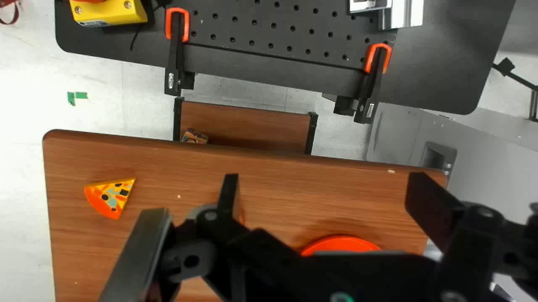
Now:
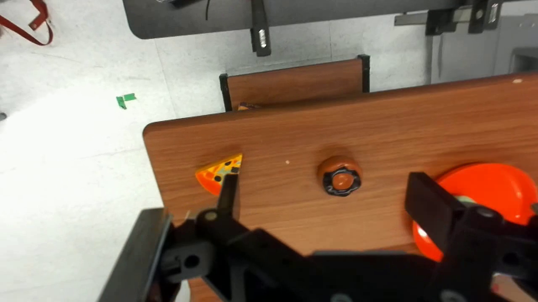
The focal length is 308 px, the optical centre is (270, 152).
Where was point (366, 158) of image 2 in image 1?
[252, 209]
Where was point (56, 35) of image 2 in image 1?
[22, 18]
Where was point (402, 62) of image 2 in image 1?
[347, 128]
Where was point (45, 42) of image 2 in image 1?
[8, 22]
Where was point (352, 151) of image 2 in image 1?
[241, 199]
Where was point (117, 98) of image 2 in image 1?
[68, 93]
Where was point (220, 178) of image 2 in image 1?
[107, 197]
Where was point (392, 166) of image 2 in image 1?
[277, 222]
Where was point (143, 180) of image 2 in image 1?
hidden
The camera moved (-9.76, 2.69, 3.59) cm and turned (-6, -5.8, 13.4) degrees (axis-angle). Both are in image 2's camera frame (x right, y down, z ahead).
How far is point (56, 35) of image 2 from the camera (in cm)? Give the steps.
Match in image 1: (22, 18)
Lens distortion: small
With the camera's turn undone = (22, 18) rotated by (6, 5.8, -13.4) degrees = (35, 47)
Disparity in x = 35 − 56 = -21 px
Pixels from centre = 35 − 270 = -235 px
Depth = (focal length × move right − pixels from centre × move ahead) ÷ disparity = (308 × (-9.76) − (-235) × 3.59) ÷ (-21) = (-3006.08 − (-843.65)) ÷ (-21) = -2162.43 ÷ (-21) = 103.0 cm
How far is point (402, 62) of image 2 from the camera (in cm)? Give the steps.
Match in image 1: (347, 128)
Lens distortion: small
With the camera's turn undone = (347, 128) rotated by (6, 5.8, -13.4) degrees = (370, 72)
Disparity in x = 370 − 402 = -32 px
Pixels from centre = 370 − 270 = 100 px
Depth = (focal length × move right − pixels from centre × move ahead) ÷ disparity = (308 × (-9.76) − 100 × 3.59) ÷ (-32) = (-3006.08 − 359) ÷ (-32) = -3365.08 ÷ (-32) = 105.2 cm
